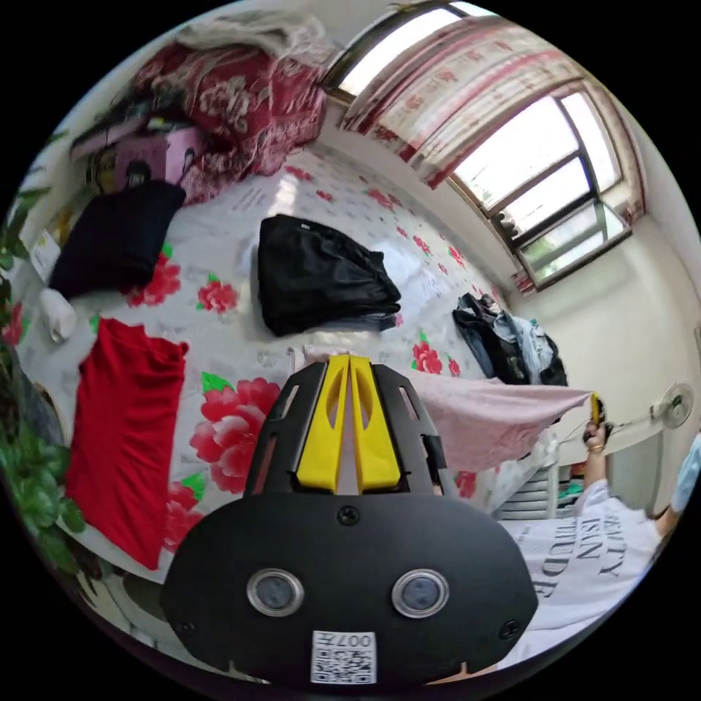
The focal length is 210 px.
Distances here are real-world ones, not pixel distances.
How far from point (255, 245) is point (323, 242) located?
0.527ft

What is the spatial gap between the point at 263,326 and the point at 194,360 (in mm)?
136

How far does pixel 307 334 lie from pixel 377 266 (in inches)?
10.67

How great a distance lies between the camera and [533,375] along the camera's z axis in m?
0.762

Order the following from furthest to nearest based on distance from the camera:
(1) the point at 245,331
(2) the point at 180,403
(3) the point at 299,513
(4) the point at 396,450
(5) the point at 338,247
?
(5) the point at 338,247 → (1) the point at 245,331 → (2) the point at 180,403 → (4) the point at 396,450 → (3) the point at 299,513

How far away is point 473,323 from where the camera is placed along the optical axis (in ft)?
2.578

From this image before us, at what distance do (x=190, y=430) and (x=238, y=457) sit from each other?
82 mm

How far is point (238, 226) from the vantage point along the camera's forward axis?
0.395m

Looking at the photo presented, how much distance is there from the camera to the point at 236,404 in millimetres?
286

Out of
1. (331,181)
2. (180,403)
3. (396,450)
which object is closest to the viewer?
(396,450)

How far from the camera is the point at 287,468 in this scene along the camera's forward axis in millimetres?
62

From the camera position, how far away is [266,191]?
496 mm

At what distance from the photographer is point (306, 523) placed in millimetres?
43

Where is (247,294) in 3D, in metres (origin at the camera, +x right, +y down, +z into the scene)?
(-0.203, -0.118, 0.357)

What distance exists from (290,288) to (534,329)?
1252 millimetres

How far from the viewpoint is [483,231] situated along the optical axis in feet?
4.389

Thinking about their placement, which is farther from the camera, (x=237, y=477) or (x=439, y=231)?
(x=439, y=231)

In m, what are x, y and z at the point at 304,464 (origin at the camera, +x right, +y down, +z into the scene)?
(-0.017, 0.038, 0.064)

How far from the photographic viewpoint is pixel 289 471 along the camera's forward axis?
0.062 metres

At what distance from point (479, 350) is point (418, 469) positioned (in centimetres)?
91.3

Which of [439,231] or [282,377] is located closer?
[282,377]

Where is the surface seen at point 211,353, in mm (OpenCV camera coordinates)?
(-229, -5, 288)

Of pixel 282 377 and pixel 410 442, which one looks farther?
pixel 282 377
